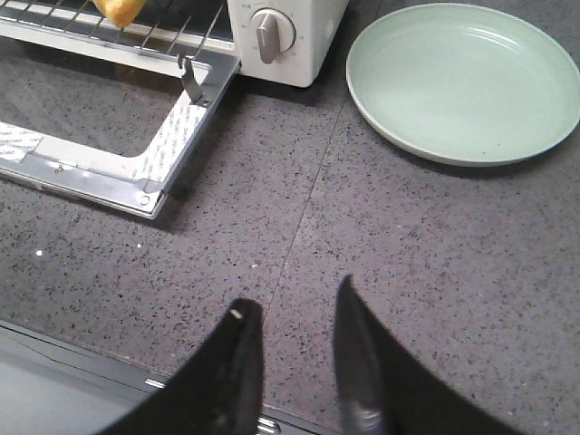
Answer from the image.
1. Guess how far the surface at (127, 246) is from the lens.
33.4 cm
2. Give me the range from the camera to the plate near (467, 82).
41.0 cm
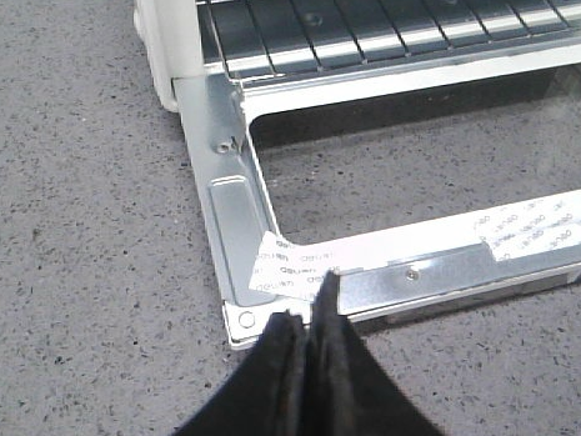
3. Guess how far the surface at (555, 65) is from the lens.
36.0 cm
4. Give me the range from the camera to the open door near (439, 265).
27.1 cm
